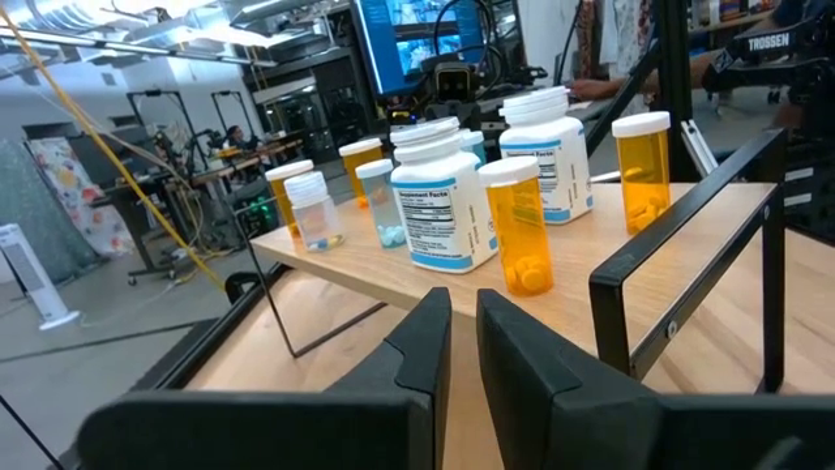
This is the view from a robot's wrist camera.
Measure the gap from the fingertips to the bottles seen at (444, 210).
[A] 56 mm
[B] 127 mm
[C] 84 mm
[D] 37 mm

[B] 127 mm

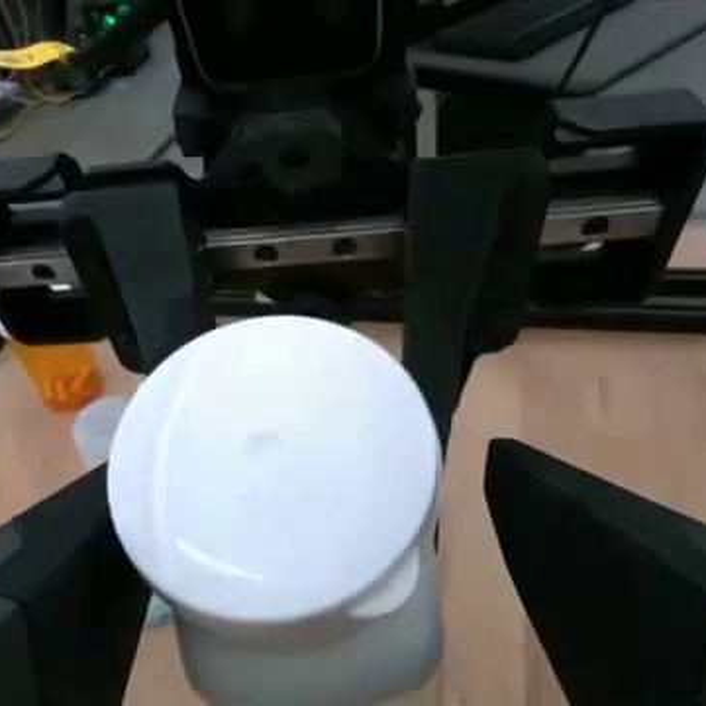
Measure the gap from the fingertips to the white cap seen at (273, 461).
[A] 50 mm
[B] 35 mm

[B] 35 mm

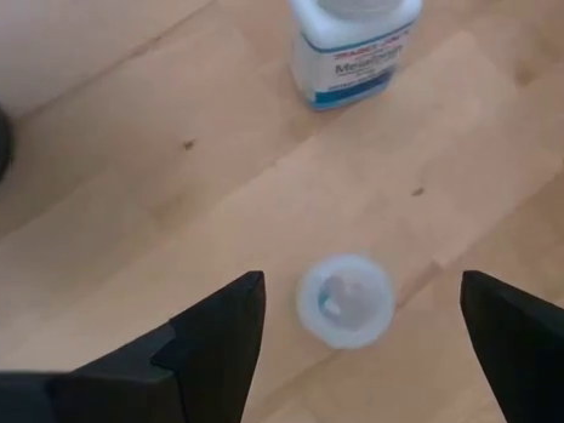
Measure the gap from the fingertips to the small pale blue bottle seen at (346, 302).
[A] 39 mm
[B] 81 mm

[B] 81 mm

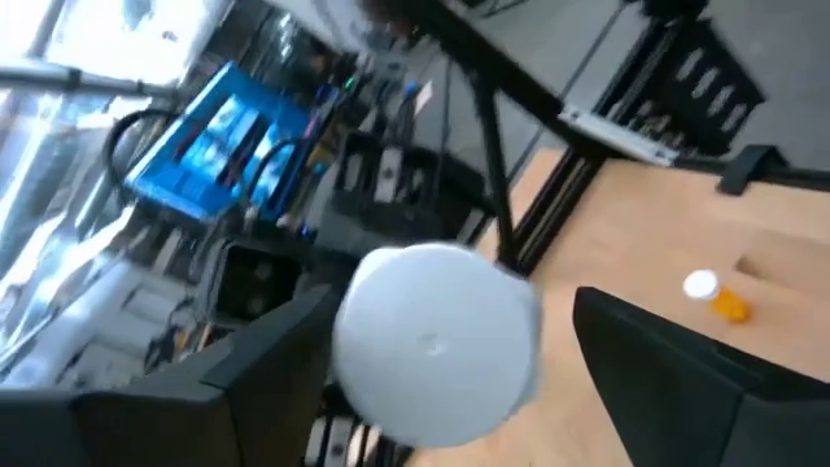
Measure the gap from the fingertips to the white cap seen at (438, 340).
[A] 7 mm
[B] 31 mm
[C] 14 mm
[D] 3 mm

[B] 31 mm

